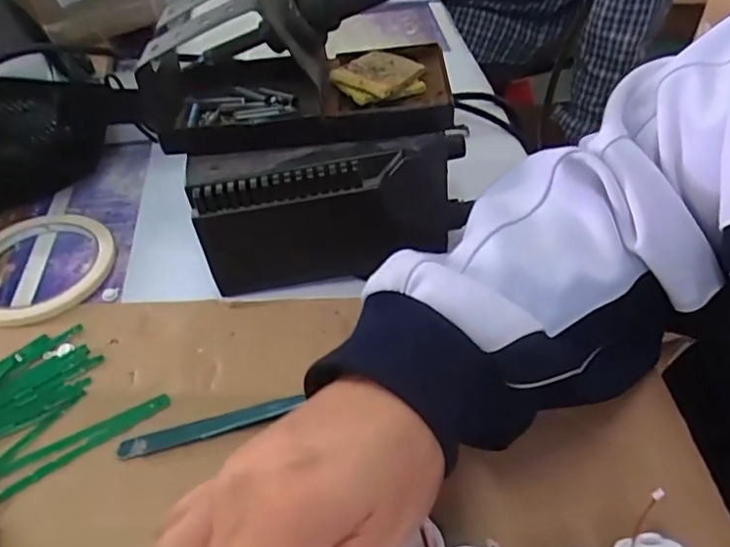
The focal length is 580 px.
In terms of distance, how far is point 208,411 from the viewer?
296 millimetres

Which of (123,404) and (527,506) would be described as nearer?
(527,506)

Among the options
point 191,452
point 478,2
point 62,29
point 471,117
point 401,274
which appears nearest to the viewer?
point 401,274

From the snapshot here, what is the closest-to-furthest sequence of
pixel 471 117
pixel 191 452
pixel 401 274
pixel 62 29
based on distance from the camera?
pixel 401 274
pixel 191 452
pixel 471 117
pixel 62 29

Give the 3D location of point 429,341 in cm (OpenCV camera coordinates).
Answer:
(2.6, 2.7, 23.3)

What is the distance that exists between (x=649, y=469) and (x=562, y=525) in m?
0.05

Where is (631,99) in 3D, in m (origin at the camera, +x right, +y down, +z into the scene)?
(0.151, -0.099, 0.335)

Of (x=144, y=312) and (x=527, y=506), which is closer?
(x=527, y=506)

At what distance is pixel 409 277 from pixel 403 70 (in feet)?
0.45

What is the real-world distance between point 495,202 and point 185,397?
0.633ft

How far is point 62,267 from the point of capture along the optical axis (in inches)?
14.73

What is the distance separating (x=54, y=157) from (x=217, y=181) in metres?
0.19

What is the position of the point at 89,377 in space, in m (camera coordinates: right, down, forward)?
(-0.148, 0.056, 0.308)

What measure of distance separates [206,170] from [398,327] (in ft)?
0.46

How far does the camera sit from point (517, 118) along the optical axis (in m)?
0.51

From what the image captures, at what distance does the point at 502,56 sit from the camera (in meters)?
0.96

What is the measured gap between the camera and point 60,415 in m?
0.29

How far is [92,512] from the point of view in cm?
26.0

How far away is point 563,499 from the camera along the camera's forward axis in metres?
0.27

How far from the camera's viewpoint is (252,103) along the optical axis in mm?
335

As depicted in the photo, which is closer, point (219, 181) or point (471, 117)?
point (219, 181)

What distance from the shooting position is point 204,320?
13.21 inches

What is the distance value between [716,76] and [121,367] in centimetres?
33.2
